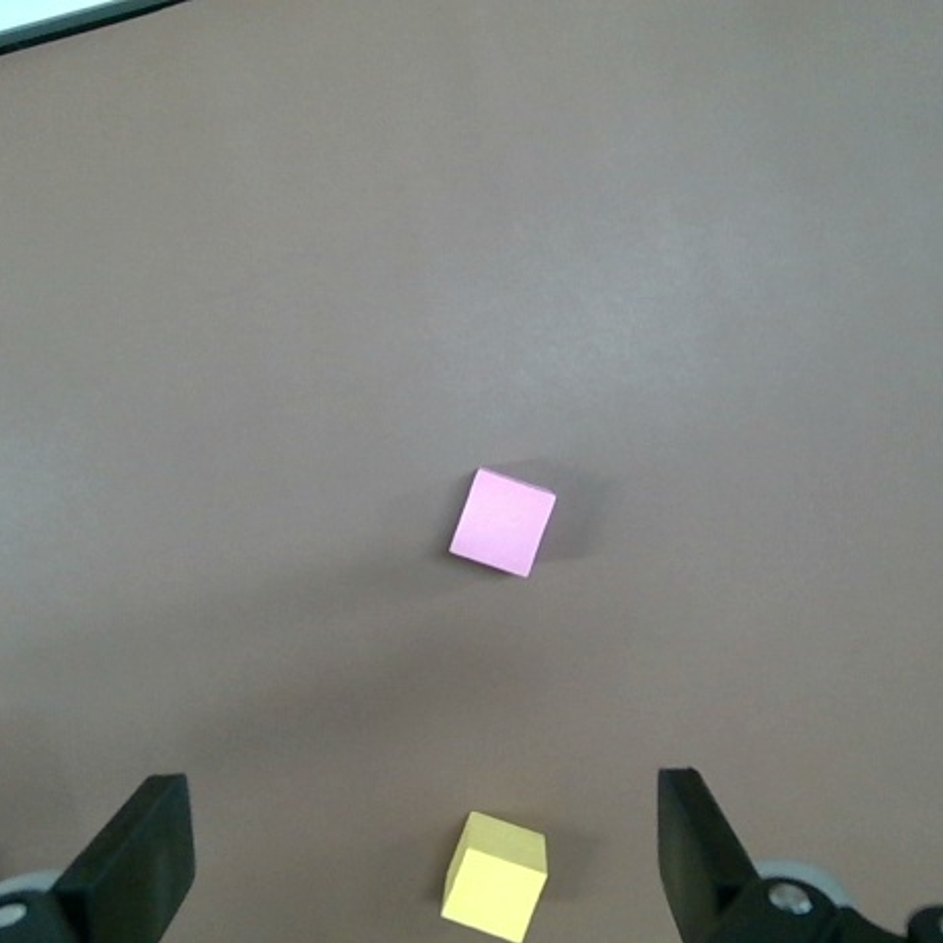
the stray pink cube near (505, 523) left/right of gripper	right
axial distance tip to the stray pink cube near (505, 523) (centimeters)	40.1
